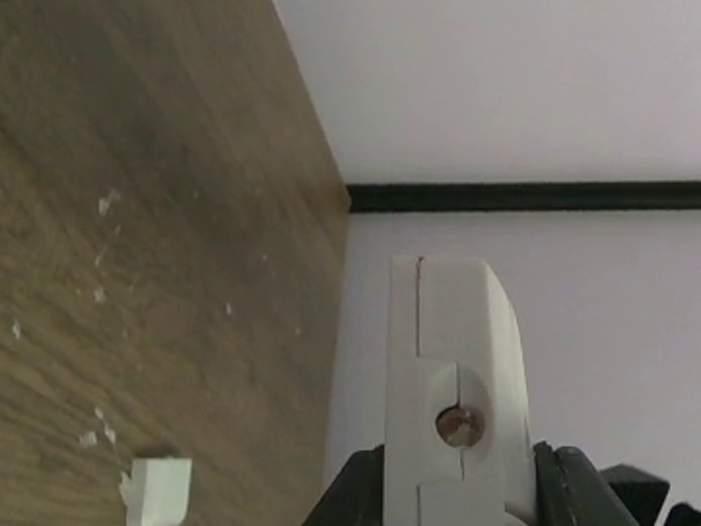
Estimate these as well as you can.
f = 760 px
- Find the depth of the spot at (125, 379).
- Roughly 413 mm
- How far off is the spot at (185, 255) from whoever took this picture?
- Roughly 483 mm
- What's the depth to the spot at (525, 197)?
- Roughly 949 mm
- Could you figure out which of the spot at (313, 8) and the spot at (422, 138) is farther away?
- The spot at (422, 138)
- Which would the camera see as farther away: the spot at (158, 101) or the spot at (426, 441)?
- The spot at (158, 101)
